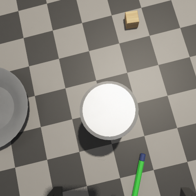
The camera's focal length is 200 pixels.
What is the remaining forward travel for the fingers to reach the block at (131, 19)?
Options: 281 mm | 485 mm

281 mm

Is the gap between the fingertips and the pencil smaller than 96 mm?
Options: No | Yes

No

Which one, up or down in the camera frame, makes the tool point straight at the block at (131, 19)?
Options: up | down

up

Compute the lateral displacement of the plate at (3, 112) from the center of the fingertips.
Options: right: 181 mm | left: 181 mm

left: 181 mm

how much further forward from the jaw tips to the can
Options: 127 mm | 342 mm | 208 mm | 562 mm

127 mm

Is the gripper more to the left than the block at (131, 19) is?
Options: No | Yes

Yes

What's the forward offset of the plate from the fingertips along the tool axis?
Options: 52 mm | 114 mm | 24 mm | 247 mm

247 mm

